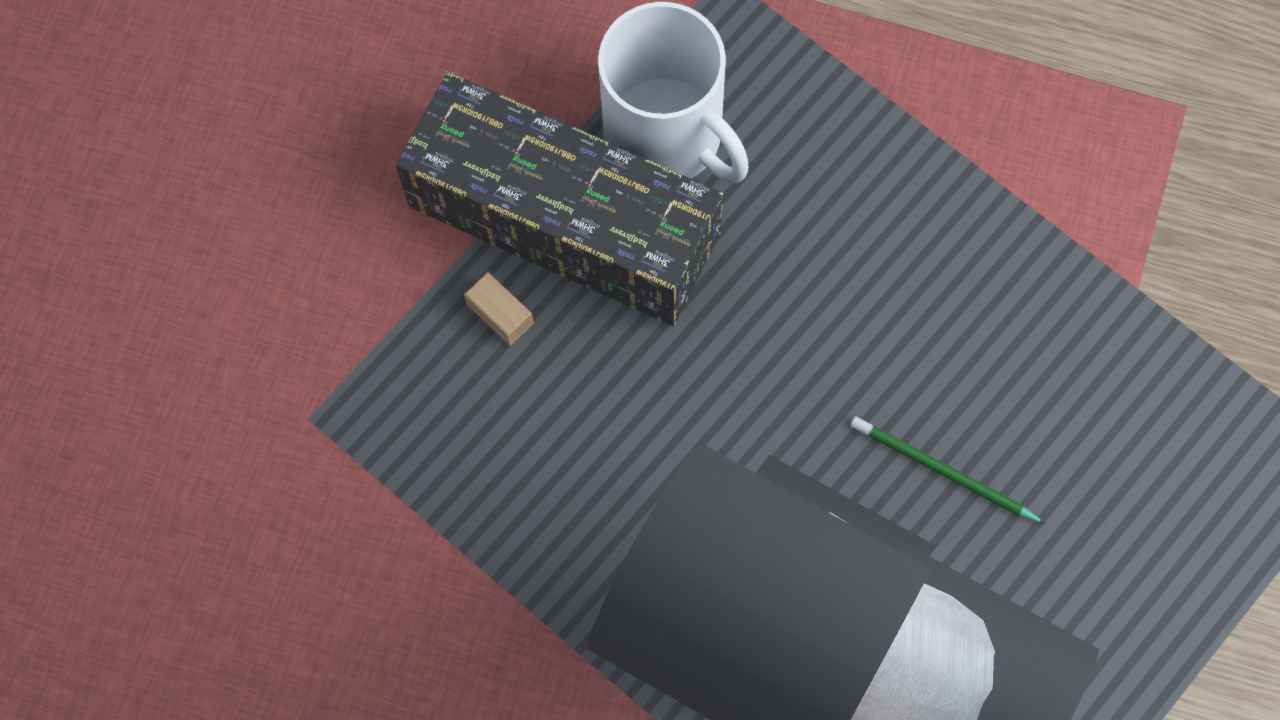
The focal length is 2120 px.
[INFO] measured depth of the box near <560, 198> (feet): 4.3
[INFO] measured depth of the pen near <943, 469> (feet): 4.4
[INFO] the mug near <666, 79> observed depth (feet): 4.6
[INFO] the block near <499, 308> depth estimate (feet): 4.4
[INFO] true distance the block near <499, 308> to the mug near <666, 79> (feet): 0.7
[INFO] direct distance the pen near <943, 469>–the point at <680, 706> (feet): 0.7
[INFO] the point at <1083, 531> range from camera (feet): 4.4
